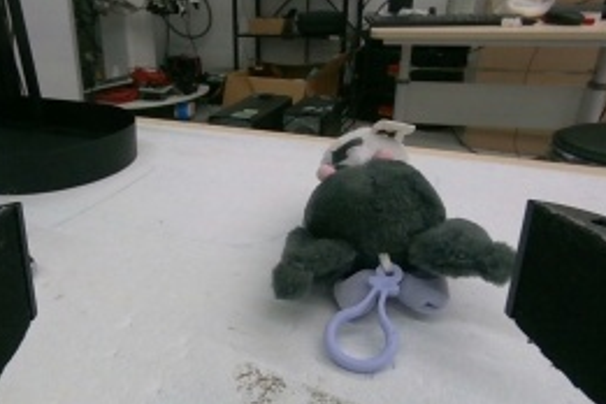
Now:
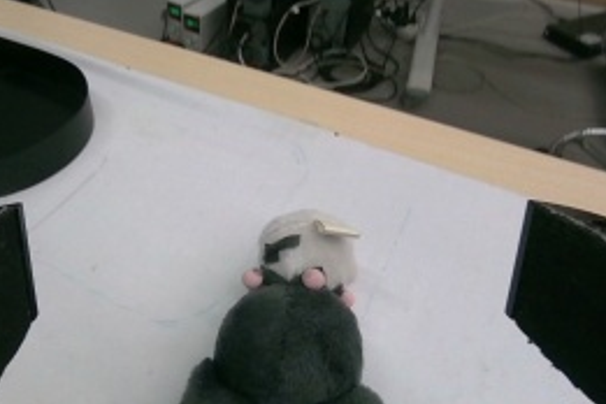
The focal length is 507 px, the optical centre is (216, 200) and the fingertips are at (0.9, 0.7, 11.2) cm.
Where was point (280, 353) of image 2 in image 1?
[373, 189]
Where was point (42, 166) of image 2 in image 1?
[98, 169]
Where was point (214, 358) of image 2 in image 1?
[307, 224]
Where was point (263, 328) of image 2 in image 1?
[352, 179]
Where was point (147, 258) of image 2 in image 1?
[211, 214]
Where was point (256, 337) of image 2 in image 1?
[347, 185]
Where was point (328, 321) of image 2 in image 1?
[408, 169]
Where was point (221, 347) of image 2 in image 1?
[313, 209]
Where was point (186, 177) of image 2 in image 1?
[232, 172]
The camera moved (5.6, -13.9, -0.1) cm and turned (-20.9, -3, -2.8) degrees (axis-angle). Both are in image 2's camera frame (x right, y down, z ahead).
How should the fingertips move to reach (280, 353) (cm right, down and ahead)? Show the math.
Same point in image 1: (373, 189)
Lens distortion: small
Without the rotation = (373, 189) rotated by (20.9, 3, 2.8) degrees = (422, 1)
Shift in y = 1 - 353 = -352 px
Pixels from centre = 1 - 200 = -199 px
Depth = (focal length × move down - pixels from centre × move ahead) / shift = (507 × (-13.9) - (-199) × (-0.1)) / (-352) = (-7047.3 - 19.9) / (-352) = -7067.2 / (-352) = 20.1 cm
Right of the camera = (x - centre x) × depth / focal length = (280 - 216) × 20.1 / 507 = 2.5 cm
Down from the camera = (y - centre y) × depth / focal length = (353 - 200) × 20.1 / 507 = 6.1 cm
Offset = (right, down, depth) - fingertips = (2.5, 6.1, 20.1) - (0.9, 0.7, 11.2) = (1.6, 5.4, 8.9) cm
Would the fingertips close on that exact spot? no
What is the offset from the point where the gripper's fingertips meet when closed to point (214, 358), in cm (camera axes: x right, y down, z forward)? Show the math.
Same point in image 1: (307, 224)
Lens distortion: small
Without the rotation = (307, 224) rotated by (20.9, 3, 2.8) degrees = (344, 38)
Shift in y = 38 - 358 = -320 px
Pixels from centre = 38 - 200 = -162 px
Depth = (focal length × move down - pixels from centre × move ahead) / shift = (507 × (-13.9) - (-162) × (-0.1)) / (-320) = (-7047.3 - 16.2) / (-320) = -7063.5 / (-320) = 22.1 cm
Right of the camera = (x - centre x) × depth / focal length = (214 - 216) × 22.1 / 507 = -0.1 cm
Down from the camera = (y - centre y) × depth / focal length = (358 - 200) × 22.1 / 507 = 6.9 cm
Offset = (right, down, depth) - fingertips = (-0.1, 6.9, 22.1) - (0.9, 0.7, 11.2) = (-1.0, 6.2, 10.9) cm
Would the fingertips close on that exact spot? no
